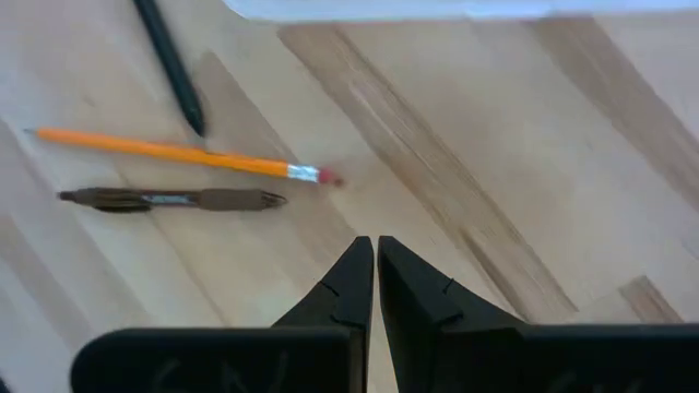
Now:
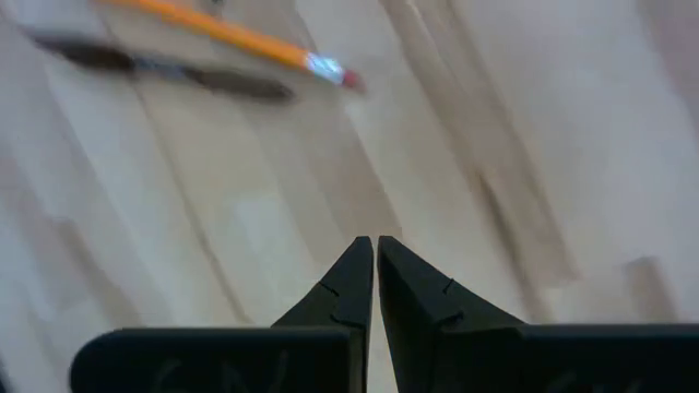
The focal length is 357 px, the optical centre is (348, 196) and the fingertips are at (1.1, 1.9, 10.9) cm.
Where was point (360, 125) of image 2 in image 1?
[345, 212]
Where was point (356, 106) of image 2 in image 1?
[337, 196]
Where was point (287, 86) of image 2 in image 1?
[271, 192]
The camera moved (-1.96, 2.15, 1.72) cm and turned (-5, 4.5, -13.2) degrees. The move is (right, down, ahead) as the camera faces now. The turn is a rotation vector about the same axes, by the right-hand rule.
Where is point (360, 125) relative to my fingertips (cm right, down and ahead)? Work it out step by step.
In image 1: (345, 212)
Lens distortion: small
Without the rotation = (345, 212) rotated by (5, -4.5, 13.2) degrees = (317, 177)
Disparity in y = 177 − 125 = 52 px
Pixels from centre = 177 − 196 = -19 px
Depth = (focal length × move down − pixels from centre × move ahead) / disparity = (357 × 2.15 − (-19) × 1.72) / 52 = (767.55 − (-32.68)) / 52 = 800.23 / 52 = 15.4 cm
Right of the camera = (x − centre x) × depth / focal length = (360 − 348) × 15.4 / 357 = 0.5 cm
Down from the camera = (y − centre y) × depth / focal length = (125 − 196) × 15.4 / 357 = -3.1 cm
From the fingertips = (right, down, depth) − fingertips = (0.5, -3.1, 15.4) − (1.1, 1.9, 10.9) = (-0.6, -5.0, 4.5) cm
Between the fingers? no
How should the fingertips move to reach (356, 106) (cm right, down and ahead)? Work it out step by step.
In image 1: (337, 196)
Lens distortion: small
Without the rotation = (337, 196) rotated by (5, -4.5, 13.2) degrees = (313, 159)
Disparity in y = 159 − 106 = 53 px
Pixels from centre = 159 − 196 = -37 px
Depth = (focal length × move down − pixels from centre × move ahead) / disparity = (357 × 2.15 − (-37) × 1.72) / 53 = (767.55 − (-63.64)) / 53 = 831.19 / 53 = 15.7 cm
Right of the camera = (x − centre x) × depth / focal length = (356 − 348) × 15.7 / 357 = 0.4 cm
Down from the camera = (y − centre y) × depth / focal length = (106 − 196) × 15.7 / 357 = -4.0 cm
From the fingertips = (right, down, depth) − fingertips = (0.4, -4.0, 15.7) − (1.1, 1.9, 10.9) = (-0.7, -5.9, 4.8) cm
Between the fingers? no
